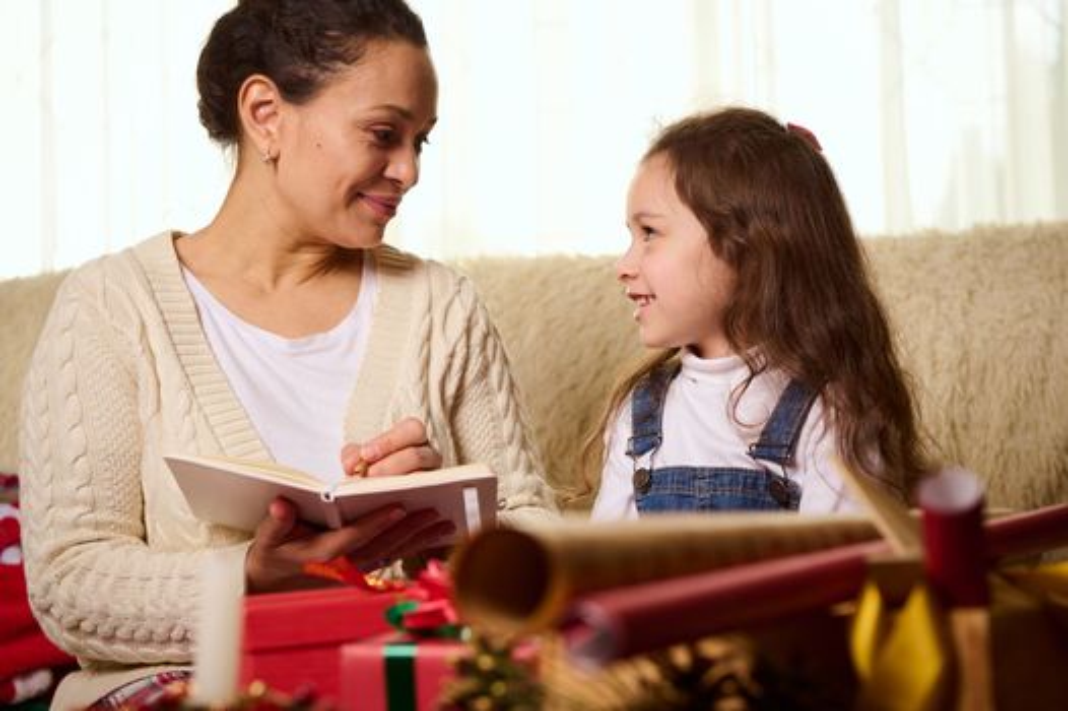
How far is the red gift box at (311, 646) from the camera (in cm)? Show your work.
Opposite edges: (243, 628), (391, 628)
Actual span ≈ 9.5 cm
Span in pixels = 391 - 243 = 148 px
Focal length ≈ 1370 px
Distance from the camera = focal length · actual span / span in pixels = 1370 · 9.5 / 148 = 87.9 cm
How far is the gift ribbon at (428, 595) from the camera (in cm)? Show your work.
Opposite edges: (431, 561), (431, 637)
Actual span ≈ 4.4 cm
Span in pixels = 637 - 561 = 76 px
Distance from the camera = focal length · actual span / span in pixels = 1370 · 4.4 / 76 = 79.3 cm
